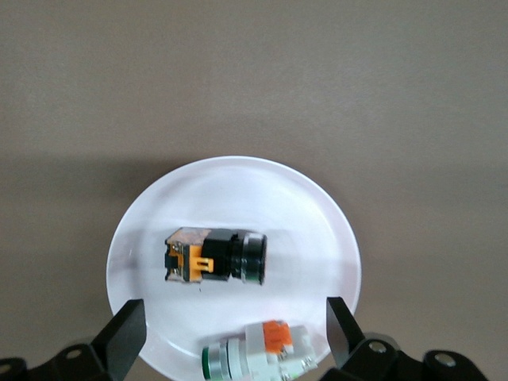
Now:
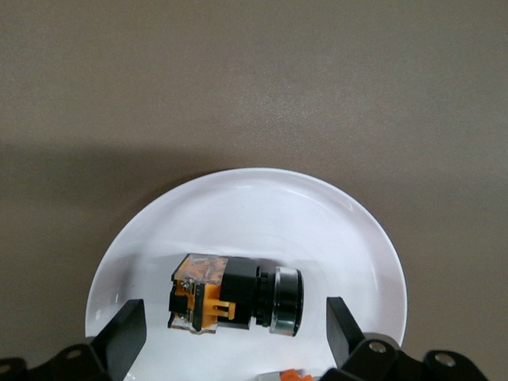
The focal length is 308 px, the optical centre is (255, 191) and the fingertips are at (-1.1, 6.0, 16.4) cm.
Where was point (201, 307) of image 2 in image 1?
[188, 263]
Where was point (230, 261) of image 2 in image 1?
[213, 231]
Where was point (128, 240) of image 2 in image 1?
[133, 219]
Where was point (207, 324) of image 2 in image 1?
[194, 276]
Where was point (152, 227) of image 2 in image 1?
[151, 208]
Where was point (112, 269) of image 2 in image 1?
[123, 241]
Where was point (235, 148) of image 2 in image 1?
[212, 143]
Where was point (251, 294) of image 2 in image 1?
[225, 253]
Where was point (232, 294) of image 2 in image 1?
[211, 252]
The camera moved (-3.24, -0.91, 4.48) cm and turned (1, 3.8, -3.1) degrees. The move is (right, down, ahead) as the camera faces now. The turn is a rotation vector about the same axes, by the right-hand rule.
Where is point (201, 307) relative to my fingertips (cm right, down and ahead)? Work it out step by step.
Same point in image 1: (188, 263)
Lens distortion: small
With the camera's turn undone = (188, 263) rotated by (-1, -3.8, 3.1) degrees = (162, 266)
Disparity in y = 266 - 307 = -41 px
Pixels from centre = 266 - 191 = 75 px
Depth = (focal length * move down - pixels from centre * move ahead) / disparity = (308 * (-0.91) - 75 * 4.48) / (-41) = (-280.28 - 336) / (-41) = -616.28 / (-41) = 15.0 cm
Right of the camera = (x - centre x) * depth / focal length = (201 - 255) * 15.0 / 308 = -2.6 cm
Down from the camera = (y - centre y) * depth / focal length = (307 - 191) * 15.0 / 308 = 5.6 cm
Offset = (right, down, depth) - fingertips = (-2.6, 5.6, 15.0) - (-1.1, 6.0, 16.4) = (-1.5, -0.4, -1.4) cm
Between the fingers? yes
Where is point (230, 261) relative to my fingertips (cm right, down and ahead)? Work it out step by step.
Same point in image 1: (213, 231)
Lens distortion: small
With the camera's turn undone = (213, 231) rotated by (-1, -3.8, 3.1) degrees = (190, 234)
Disparity in x = 190 - 230 = -40 px
Pixels from centre = 190 - 255 = -65 px
Depth = (focal length * move right - pixels from centre * move ahead) / disparity = (308 * (-3.24) - (-65) * 4.48) / (-40) = (-997.92 - (-291.2)) / (-40) = -706.72 / (-40) = 17.7 cm
Right of the camera = (x - centre x) * depth / focal length = (230 - 255) * 17.7 / 308 = -1.4 cm
Down from the camera = (y - centre y) * depth / focal length = (261 - 191) * 17.7 / 308 = 4.0 cm
Offset = (right, down, depth) - fingertips = (-1.4, 4.0, 17.7) - (-1.1, 6.0, 16.4) = (-0.3, -2.0, 1.3) cm
Between the fingers? no
